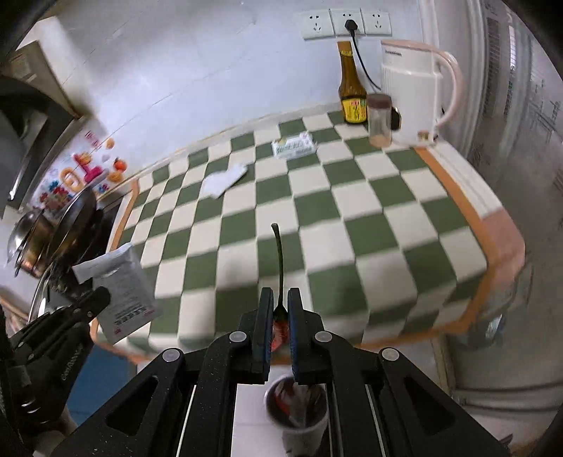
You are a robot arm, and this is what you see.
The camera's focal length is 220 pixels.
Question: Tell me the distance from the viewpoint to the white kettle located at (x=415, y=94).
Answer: Roughly 296 mm.

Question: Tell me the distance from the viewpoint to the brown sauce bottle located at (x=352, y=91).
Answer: Roughly 425 mm.

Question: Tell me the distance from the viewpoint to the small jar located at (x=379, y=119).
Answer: Roughly 380 mm.

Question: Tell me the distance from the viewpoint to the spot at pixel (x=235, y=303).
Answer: Roughly 322 mm.

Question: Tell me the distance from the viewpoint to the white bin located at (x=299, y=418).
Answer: Roughly 638 mm.

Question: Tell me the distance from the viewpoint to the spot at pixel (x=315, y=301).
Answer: Roughly 293 mm.

